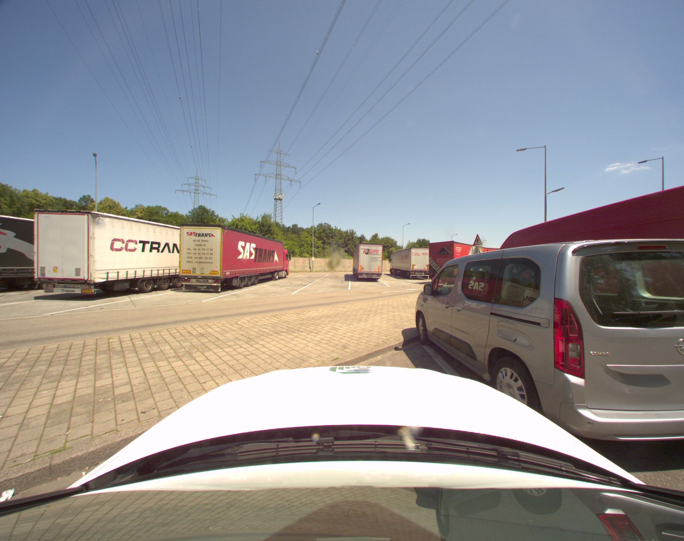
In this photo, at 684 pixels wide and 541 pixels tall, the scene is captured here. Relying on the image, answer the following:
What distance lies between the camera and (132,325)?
697 centimetres

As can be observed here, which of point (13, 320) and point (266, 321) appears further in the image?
point (13, 320)

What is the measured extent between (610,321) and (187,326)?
7.13 metres

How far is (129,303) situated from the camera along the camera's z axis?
11.4 m

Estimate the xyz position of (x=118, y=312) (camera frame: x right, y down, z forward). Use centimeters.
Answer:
(-828, 155, 929)

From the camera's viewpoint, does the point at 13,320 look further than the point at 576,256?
Yes

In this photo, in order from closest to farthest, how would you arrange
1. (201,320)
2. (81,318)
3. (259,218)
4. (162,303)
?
1. (201,320)
2. (81,318)
3. (162,303)
4. (259,218)

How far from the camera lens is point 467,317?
3266 millimetres

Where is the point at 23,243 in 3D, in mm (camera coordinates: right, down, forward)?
(-17751, -1390, 14052)

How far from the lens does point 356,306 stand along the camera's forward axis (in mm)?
9369

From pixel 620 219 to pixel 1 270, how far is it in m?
24.0

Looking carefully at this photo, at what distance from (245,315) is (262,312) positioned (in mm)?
654

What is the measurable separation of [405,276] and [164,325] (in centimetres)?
3120

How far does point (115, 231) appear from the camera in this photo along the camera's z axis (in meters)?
12.6

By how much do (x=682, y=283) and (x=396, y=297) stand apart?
977 cm

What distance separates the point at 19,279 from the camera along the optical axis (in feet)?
47.0

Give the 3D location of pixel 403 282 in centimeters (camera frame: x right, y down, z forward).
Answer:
(598, 141, 2709)

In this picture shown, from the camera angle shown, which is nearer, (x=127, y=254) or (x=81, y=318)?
(x=81, y=318)

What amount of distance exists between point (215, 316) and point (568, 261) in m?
8.46

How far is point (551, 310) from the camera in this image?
6.85ft

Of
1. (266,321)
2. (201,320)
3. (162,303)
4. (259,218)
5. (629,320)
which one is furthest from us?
(259,218)

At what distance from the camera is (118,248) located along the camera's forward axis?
12.7 m

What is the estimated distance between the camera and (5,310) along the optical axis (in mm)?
9494
